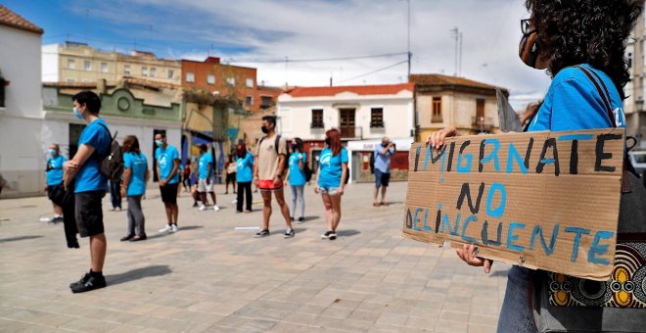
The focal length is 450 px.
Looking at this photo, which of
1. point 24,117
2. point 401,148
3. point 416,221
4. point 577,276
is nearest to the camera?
point 577,276

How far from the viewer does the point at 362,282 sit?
4703 millimetres

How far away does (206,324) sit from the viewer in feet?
11.6

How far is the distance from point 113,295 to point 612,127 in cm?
444

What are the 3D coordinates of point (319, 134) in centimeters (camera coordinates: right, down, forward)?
(-31, -291, 4094)

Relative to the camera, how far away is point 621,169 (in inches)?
50.5

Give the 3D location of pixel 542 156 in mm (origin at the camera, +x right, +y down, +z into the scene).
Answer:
(731, -34, 1486)

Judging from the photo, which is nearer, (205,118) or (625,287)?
(625,287)

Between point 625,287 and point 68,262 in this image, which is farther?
point 68,262

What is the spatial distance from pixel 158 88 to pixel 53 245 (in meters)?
23.0

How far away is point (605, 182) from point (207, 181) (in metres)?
12.1

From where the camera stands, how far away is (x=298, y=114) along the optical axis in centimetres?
4162

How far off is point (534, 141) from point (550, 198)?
201 mm

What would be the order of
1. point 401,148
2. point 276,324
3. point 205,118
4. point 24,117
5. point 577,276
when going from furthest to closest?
1. point 401,148
2. point 205,118
3. point 24,117
4. point 276,324
5. point 577,276

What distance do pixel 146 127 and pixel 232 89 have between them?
13777mm

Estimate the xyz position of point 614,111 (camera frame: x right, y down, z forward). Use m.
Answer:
(0.92, -0.17, 1.41)

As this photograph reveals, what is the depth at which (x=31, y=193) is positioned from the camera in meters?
19.1

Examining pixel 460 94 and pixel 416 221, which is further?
pixel 460 94

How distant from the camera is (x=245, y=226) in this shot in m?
8.90

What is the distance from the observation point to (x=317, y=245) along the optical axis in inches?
267

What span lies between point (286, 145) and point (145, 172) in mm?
2628

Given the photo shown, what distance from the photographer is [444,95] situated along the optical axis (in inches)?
1599

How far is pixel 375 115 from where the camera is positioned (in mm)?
40531
